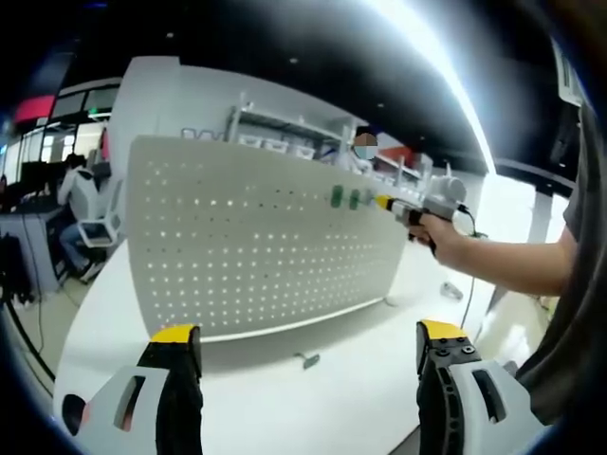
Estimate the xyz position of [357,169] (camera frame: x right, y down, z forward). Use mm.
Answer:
(436, -533, 1630)

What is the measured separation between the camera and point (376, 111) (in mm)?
2873

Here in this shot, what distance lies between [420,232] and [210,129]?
9.015 feet

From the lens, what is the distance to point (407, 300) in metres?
0.657

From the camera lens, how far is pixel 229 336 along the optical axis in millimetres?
359

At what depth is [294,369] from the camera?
0.320 meters

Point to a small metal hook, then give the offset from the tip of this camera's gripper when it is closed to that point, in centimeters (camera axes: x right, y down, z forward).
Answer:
(306, 360), offset (0.4, 19.6, 20.4)

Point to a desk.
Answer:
[40,233]

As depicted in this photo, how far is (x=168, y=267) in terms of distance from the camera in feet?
0.857

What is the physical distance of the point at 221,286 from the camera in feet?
1.053

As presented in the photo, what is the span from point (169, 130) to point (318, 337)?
280.1 centimetres

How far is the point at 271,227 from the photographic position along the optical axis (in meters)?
0.341

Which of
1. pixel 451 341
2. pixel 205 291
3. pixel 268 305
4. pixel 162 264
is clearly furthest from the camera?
pixel 268 305

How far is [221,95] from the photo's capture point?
2.102m

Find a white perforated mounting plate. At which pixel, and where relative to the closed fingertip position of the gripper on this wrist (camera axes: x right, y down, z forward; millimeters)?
(247, 246), offset (-96, -25, 203)

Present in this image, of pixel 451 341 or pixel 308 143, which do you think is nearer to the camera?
pixel 451 341

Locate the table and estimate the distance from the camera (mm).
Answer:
(360, 378), 310 mm

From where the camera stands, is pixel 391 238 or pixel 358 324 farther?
pixel 391 238

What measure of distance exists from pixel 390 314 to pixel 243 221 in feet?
1.703

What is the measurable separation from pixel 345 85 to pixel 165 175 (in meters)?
3.021

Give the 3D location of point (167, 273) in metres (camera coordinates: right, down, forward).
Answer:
(-0.222, 0.067, 0.262)
